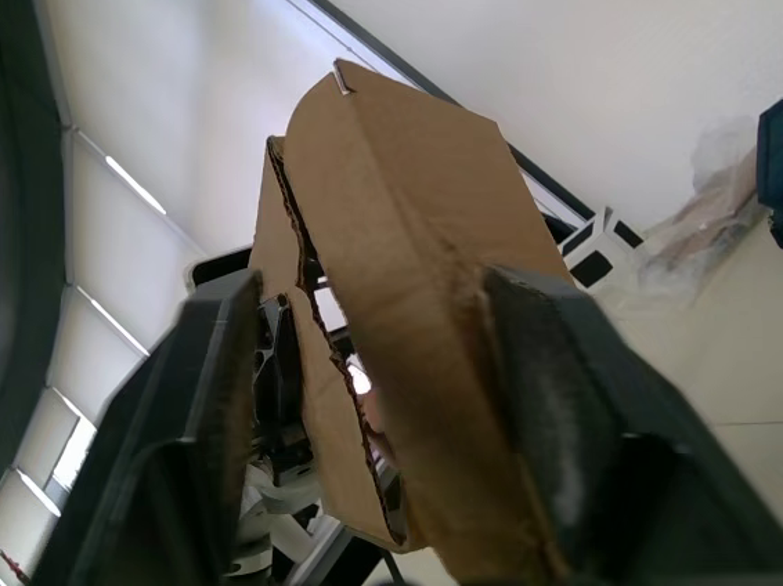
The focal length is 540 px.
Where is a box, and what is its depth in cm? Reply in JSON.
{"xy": [397, 185], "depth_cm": 9.8}
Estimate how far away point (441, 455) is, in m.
0.089
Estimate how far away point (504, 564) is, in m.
0.080
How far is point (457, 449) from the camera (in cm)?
8.7
